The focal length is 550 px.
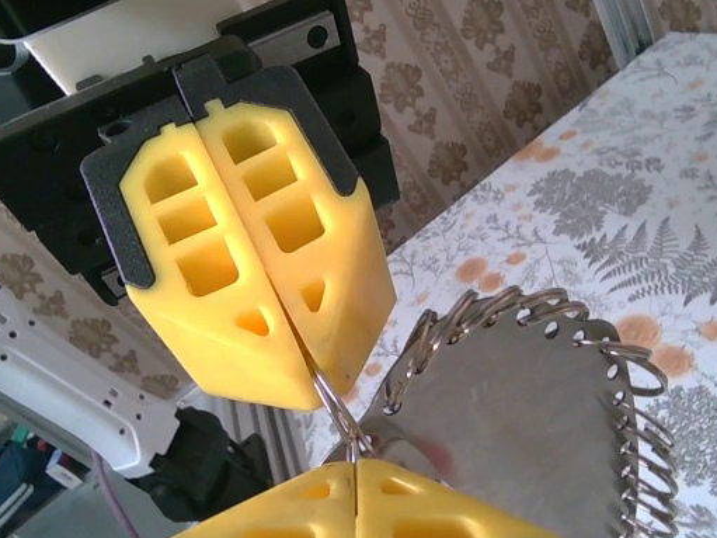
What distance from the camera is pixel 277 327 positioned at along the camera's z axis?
3.84 inches

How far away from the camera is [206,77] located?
0.408ft

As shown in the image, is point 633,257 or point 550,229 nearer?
point 633,257

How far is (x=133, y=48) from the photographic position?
136 mm

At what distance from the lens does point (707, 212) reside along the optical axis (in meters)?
0.509

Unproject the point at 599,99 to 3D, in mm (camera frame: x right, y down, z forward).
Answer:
(325, -229, 745)

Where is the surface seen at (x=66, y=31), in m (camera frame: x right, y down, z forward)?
(-0.069, -0.056, 0.127)

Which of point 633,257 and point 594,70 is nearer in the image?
point 633,257

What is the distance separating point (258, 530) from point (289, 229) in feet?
0.193

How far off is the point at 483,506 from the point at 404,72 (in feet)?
2.461

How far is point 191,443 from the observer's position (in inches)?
19.50

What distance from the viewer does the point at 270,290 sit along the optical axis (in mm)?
101

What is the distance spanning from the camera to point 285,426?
0.644 metres

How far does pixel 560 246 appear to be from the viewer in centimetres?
58.9

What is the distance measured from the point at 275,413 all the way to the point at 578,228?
16.26 inches

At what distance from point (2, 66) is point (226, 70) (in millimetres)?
135

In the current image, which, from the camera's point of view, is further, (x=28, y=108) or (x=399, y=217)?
(x=399, y=217)
